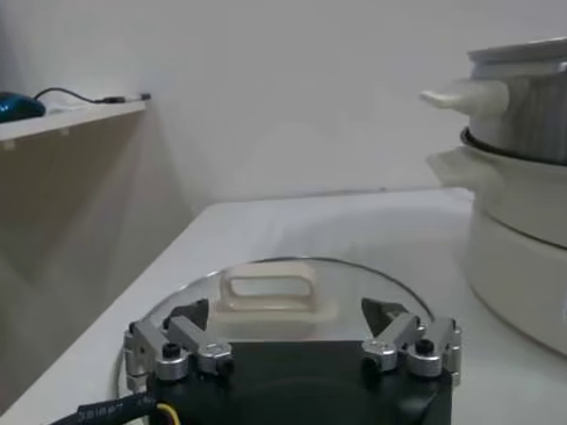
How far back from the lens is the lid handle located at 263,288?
Maybe 34 cm.
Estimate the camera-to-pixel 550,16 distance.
57 cm from the camera.
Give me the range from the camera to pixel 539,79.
Roughly 25 cm from the viewpoint.
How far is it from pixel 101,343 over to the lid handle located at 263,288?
Just about 17 cm.
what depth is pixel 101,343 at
It's roughly 37 cm from the lens.
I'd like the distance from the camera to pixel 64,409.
About 29 cm from the camera.
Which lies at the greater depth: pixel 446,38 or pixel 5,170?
Pixel 5,170 sits farther back.
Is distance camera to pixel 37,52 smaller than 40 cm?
No
